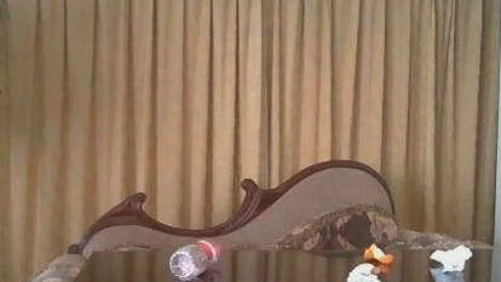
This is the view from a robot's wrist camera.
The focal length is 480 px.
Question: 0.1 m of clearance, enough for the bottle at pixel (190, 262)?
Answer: yes

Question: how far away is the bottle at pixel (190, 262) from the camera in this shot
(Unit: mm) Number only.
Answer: 923

